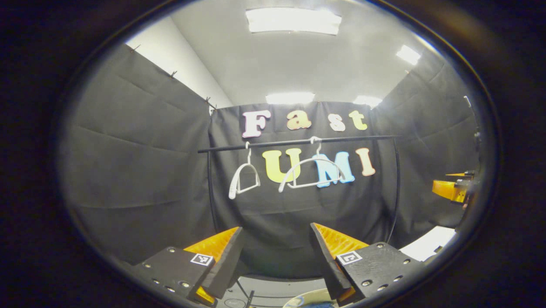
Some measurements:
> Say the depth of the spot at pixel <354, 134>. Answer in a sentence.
From the viewpoint of this photo, the spot at pixel <354, 134> is 113.7 cm away.
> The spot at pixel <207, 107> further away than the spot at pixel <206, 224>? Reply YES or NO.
YES.
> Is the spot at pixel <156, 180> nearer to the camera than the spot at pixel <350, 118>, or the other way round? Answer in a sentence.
Between the spot at pixel <350, 118> and the spot at pixel <156, 180>, the one closer to the camera is the spot at pixel <156, 180>.
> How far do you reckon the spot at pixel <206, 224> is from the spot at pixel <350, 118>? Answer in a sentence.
The actual distance between the spot at pixel <206, 224> and the spot at pixel <350, 118> is close to 174.8 cm.
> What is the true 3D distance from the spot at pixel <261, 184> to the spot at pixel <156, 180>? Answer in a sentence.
The distance of the spot at pixel <261, 184> from the spot at pixel <156, 180> is about 79.2 cm.
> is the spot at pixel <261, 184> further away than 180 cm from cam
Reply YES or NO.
NO.
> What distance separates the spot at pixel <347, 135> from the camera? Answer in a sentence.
From where the picture was taken, the spot at pixel <347, 135> is about 114.0 cm away.
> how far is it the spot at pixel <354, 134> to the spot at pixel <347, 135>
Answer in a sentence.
distance from the spot at pixel <354, 134> to the spot at pixel <347, 135> is roughly 7.5 cm
